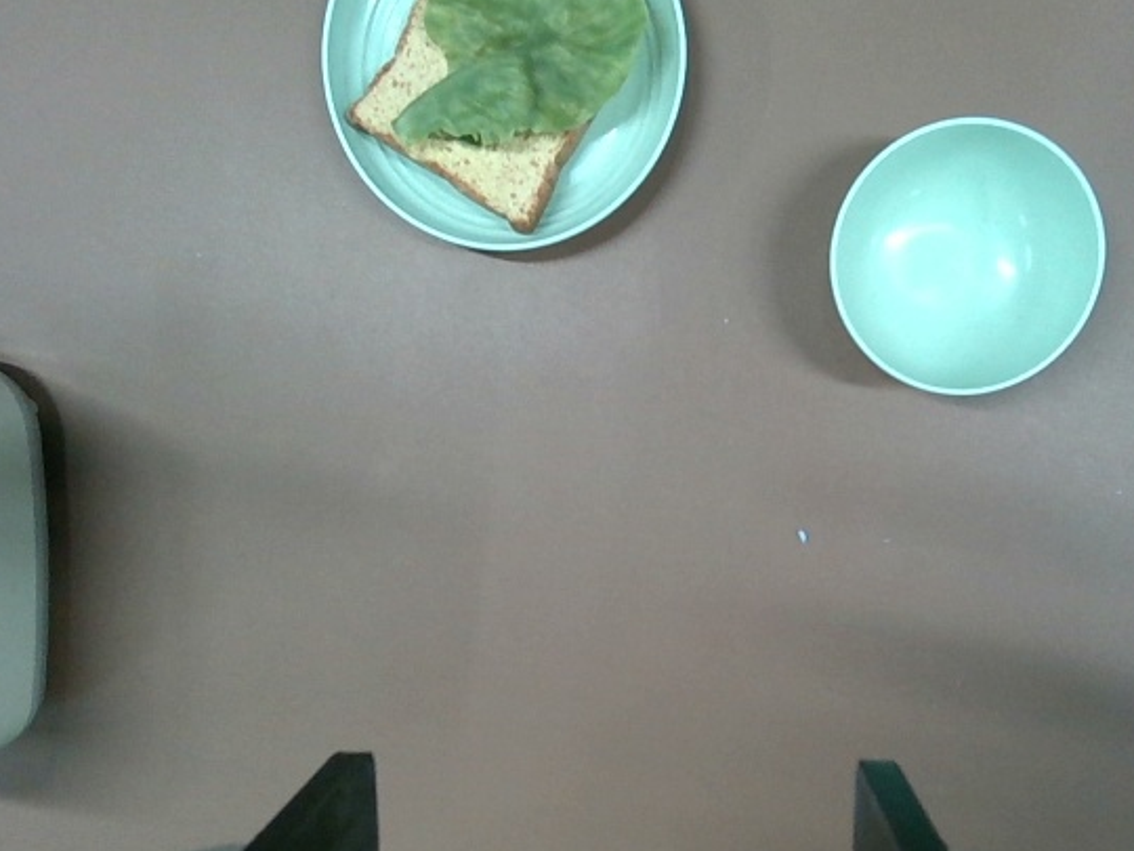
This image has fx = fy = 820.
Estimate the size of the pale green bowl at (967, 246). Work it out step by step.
Real size ≈ 13.5 cm
Edges: (868, 356), (1068, 155)
Apparent size = sqrt((1068 - 868)^2 + (356 - 155)^2) = 284 px
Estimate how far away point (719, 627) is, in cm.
49.7
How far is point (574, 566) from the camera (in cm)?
49.7
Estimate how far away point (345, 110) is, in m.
0.44
